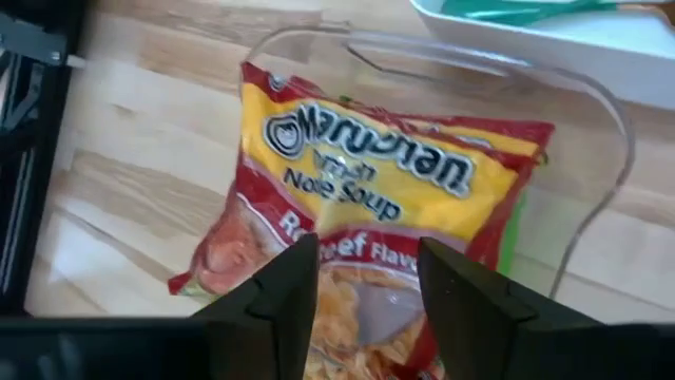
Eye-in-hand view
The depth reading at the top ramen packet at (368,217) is 0.127 m.
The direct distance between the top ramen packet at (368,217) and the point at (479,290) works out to 0.062 m.
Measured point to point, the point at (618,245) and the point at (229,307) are 0.238 m apart.
